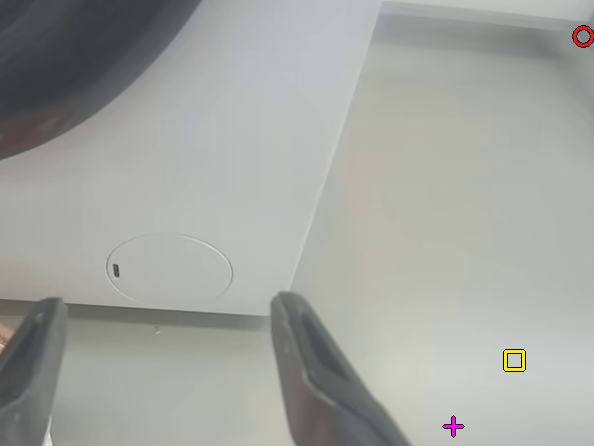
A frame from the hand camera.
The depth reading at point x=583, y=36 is 87.8 cm.
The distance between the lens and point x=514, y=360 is 48.3 cm.
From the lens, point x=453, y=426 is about 43.9 cm away.
